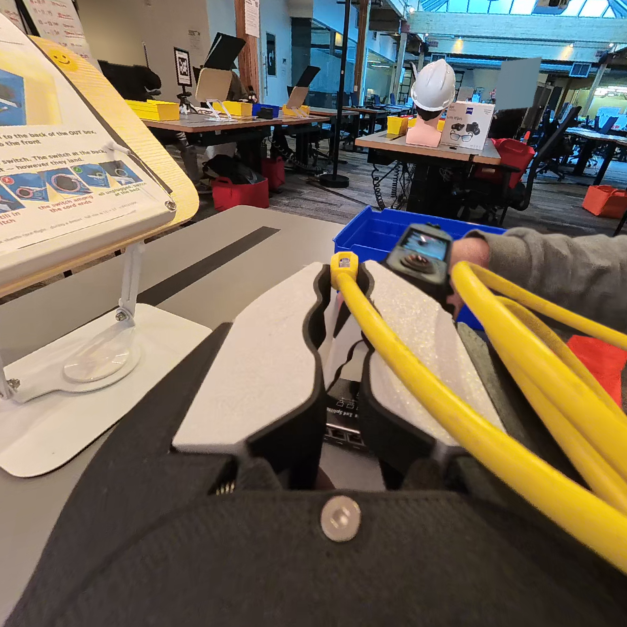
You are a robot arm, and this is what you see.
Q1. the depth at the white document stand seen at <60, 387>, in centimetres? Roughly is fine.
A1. The camera is 38cm from the white document stand seen at <60, 387>.

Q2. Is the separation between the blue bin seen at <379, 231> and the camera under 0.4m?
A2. No.

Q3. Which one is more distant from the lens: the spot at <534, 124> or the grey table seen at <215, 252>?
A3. The more distant is the spot at <534, 124>.

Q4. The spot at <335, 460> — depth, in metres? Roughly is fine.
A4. 0.32m.

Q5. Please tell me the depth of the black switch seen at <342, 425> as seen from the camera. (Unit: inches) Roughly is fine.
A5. The black switch seen at <342, 425> sits about 13in away.

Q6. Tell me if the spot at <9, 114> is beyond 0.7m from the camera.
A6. No.

